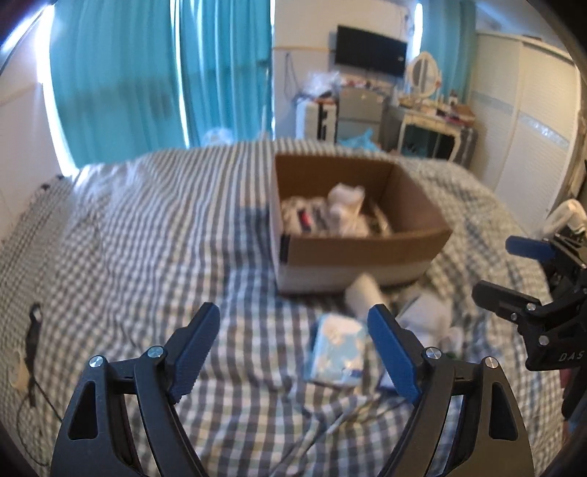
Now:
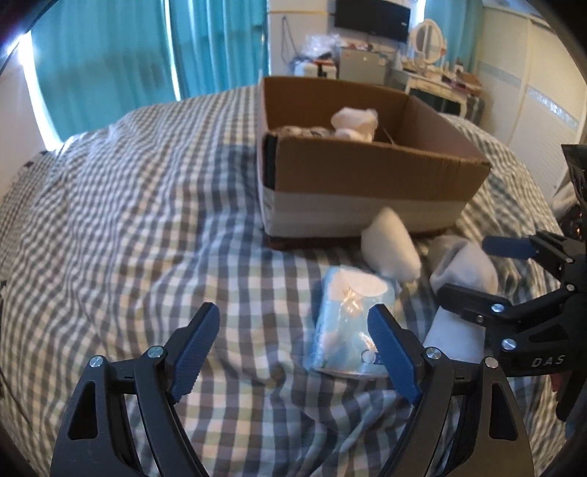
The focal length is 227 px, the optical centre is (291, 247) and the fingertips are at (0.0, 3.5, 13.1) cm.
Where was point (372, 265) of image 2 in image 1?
[352, 311]
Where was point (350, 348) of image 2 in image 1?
[334, 366]
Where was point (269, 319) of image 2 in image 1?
[281, 348]
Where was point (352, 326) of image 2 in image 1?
[335, 352]
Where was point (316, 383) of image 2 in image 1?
[312, 388]
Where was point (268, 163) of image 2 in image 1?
[283, 248]
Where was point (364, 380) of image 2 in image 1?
[345, 387]
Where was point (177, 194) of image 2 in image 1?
[205, 250]
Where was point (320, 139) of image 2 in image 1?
[317, 237]
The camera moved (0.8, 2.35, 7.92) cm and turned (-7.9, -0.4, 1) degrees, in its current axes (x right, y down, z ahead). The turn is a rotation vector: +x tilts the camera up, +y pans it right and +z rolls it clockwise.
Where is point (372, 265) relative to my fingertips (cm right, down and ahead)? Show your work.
Match in image 1: (352, 311)
Lens distortion: small
Without the rotation = (352, 311) rotated by (7.9, 0.4, -1) degrees = (353, 277)
Shift in x = 353 - 372 = -19 px
Pixels from centre = 353 - 291 = 62 px
Depth = (focal length * move right - pixels from centre * move ahead) / shift = (227 * 0.8 - 62 * 7.92) / (-19) = (181.6 - 491.04) / (-19) = -309.44 / (-19) = 16.3 cm
Right of the camera ~ 6.1 cm
Down from the camera ~ 1.4 cm
From the fingertips = (right, down, depth) - fingertips = (6.1, 1.4, 16.3) - (0.0, 3.5, 13.1) = (6.1, -2.1, 3.2) cm
Would the fingertips close on that exact spot? no
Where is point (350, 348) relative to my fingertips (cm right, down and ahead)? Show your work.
Match in image 1: (334, 366)
Lens distortion: too large to triangulate
Depth by eye ~ 12.4 cm
Right of the camera ~ 3.6 cm
Down from the camera ~ 6.1 cm
From the fingertips = (right, down, depth) - fingertips = (3.6, 6.1, 12.4) - (0.0, 3.5, 13.1) = (3.6, 2.6, -0.7) cm
Would the fingertips close on that exact spot? no
